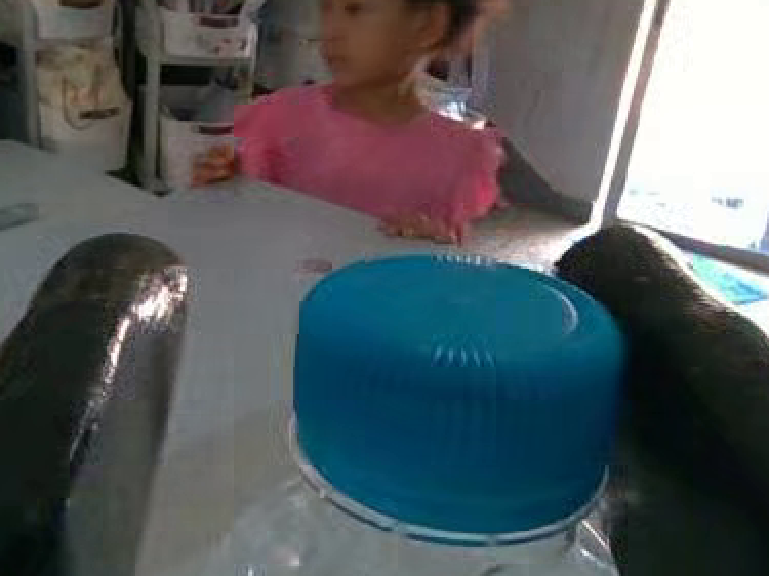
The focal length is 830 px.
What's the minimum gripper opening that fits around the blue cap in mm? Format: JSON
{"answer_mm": 29}
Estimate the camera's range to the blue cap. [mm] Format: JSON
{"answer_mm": 70}
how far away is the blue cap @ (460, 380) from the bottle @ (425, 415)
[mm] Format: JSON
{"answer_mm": 4}
